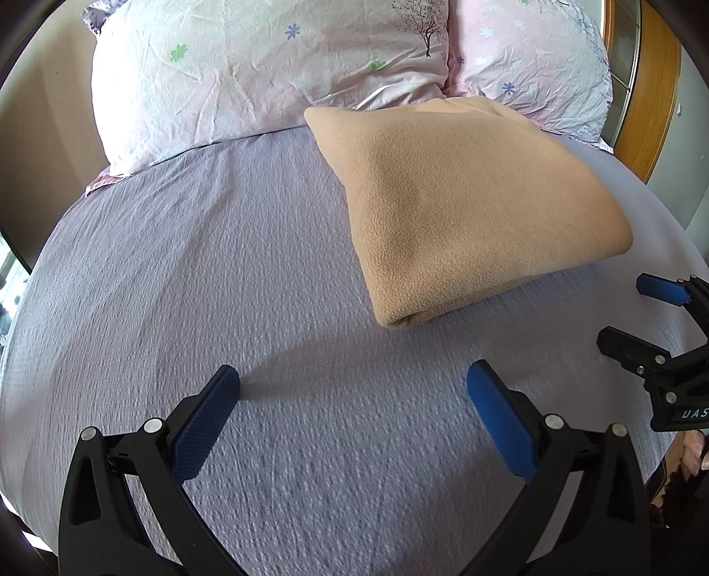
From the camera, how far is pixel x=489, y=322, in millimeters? I'd say 128 mm.
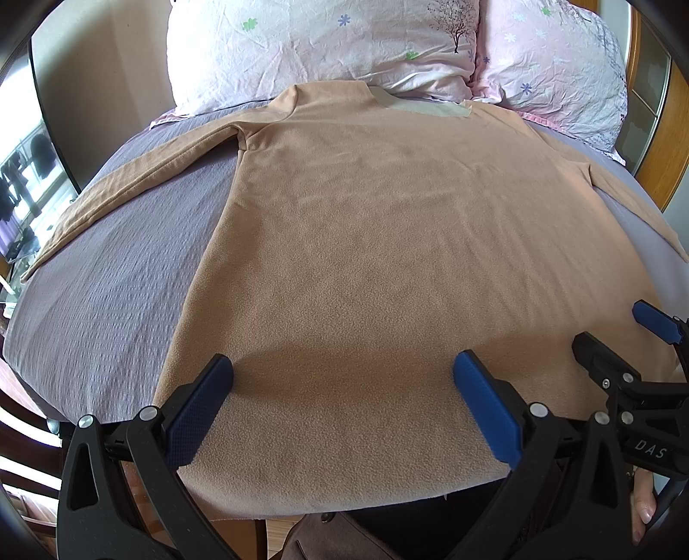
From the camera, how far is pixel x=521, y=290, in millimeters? I'd say 133 mm.
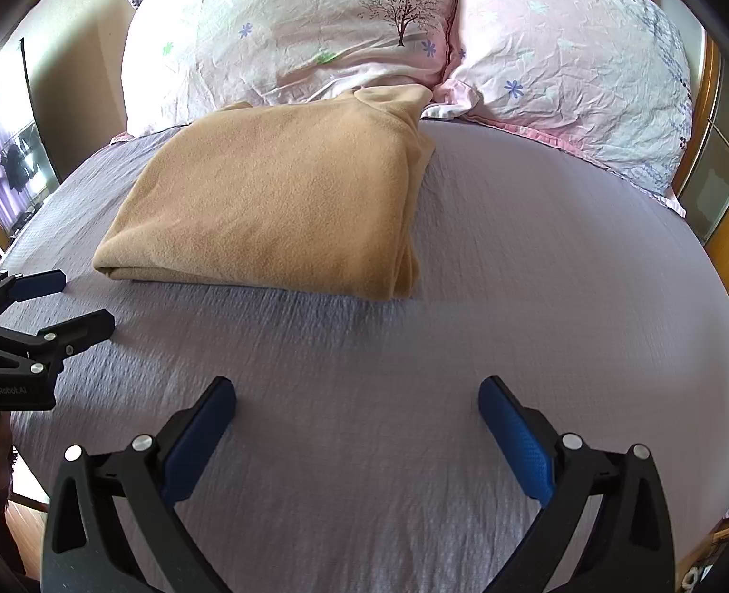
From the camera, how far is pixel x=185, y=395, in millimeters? I'd say 105 mm.
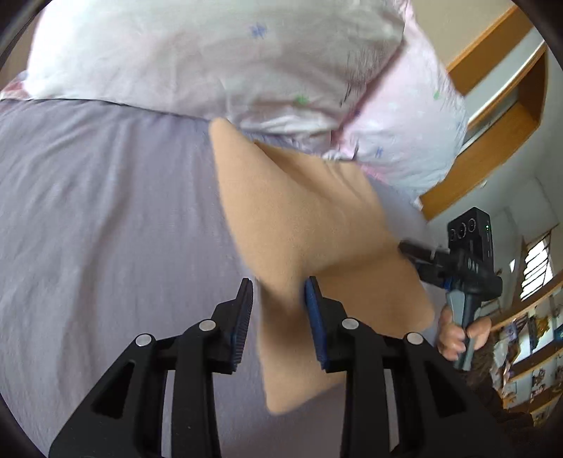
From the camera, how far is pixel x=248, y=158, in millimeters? I'd say 178 mm.
